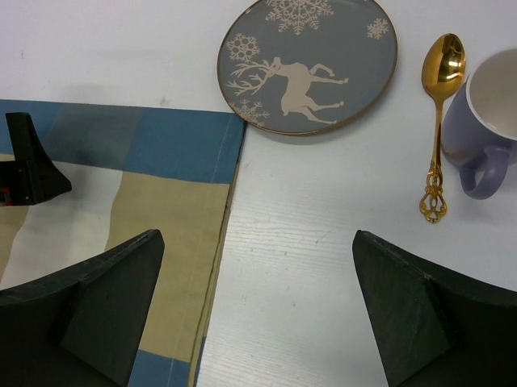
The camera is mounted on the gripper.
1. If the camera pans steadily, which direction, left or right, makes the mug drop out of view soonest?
left
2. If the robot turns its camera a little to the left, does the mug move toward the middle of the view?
no
